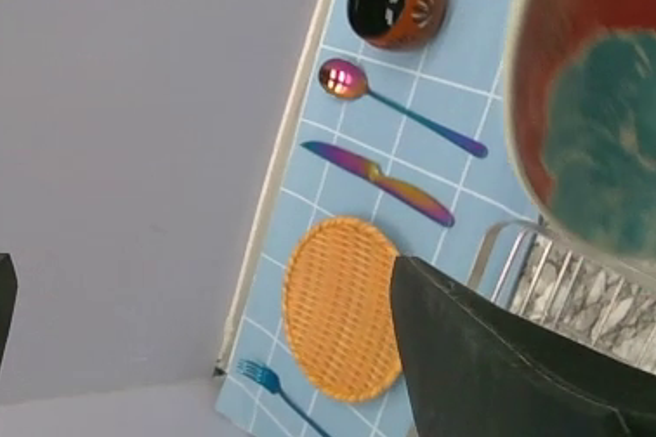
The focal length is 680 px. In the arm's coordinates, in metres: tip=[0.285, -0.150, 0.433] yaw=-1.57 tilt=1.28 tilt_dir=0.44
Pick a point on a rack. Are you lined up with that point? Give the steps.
Rack: at (629, 311)
Going straight down, the gripper lands: right of the image
Offset right in the image ≈ -0.107 m
Offset up in the image ≈ -0.015 m
Image right, in the arm's axes = (cos(yaw), sin(yaw)) = (cos(-1.57), sin(-1.57)) = (0.001, -1.000)
Image up, in the arm's axes = (-sin(yaw), cos(yaw)) = (1.000, 0.001)
Move = offset right × image right + offset up × image up = -0.107 × (0.001, -1.000) + (-0.015) × (1.000, 0.001) = (-0.015, 0.107) m
Goal = tip + move = (0.285, -0.150) + (-0.015, 0.107) = (0.270, -0.043) m
Length of the move = √((-0.015)² + 0.107²) = 0.108 m
Lined up (within 0.02 m)? 0.108 ≥ 0.02, so no
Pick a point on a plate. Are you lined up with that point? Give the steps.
Plate: at (644, 45)
Going straight down, the gripper lands: right of the image
Offset right in the image ≈ 0.016 m, after correcting for the viewing angle (in raw pixels, the point is left of the landing spot)
Offset up in the image ≈ 0.089 m
Image right, in the arm's axes = (cos(yaw), sin(yaw)) = (cos(-1.57), sin(-1.57)) = (0.001, -1.000)
Image up, in the arm's axes = (-sin(yaw), cos(yaw)) = (1.000, 0.001)
Move = offset right × image right + offset up × image up = 0.016 × (0.001, -1.000) + 0.089 × (1.000, 0.001) = (0.089, -0.016) m
Goal = tip + move = (0.285, -0.150) + (0.089, -0.016) = (0.374, -0.166) m
Length of the move = √(0.089² + (-0.016)²) = 0.090 m
Lined up (within 0.02 m)? 0.090 ≥ 0.02, so no
